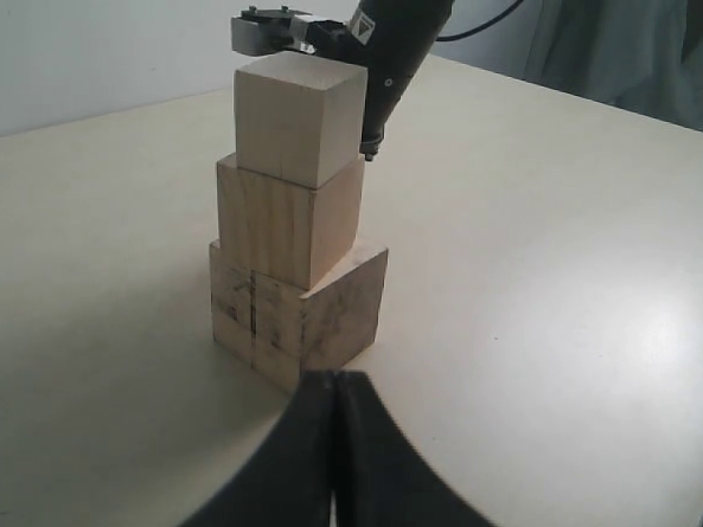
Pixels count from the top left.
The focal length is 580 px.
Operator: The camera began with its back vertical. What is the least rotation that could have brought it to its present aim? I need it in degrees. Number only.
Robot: 34
